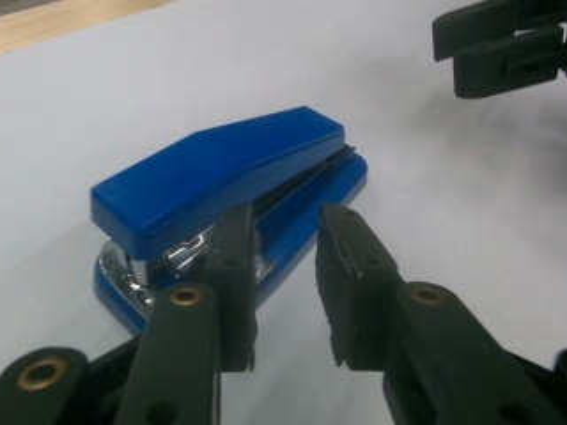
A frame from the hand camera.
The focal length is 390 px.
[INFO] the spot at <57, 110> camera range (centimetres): 20.4
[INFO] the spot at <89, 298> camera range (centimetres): 13.9
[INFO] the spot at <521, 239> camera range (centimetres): 19.5
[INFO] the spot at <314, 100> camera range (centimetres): 24.7
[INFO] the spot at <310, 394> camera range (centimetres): 13.1
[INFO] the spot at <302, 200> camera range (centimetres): 16.9
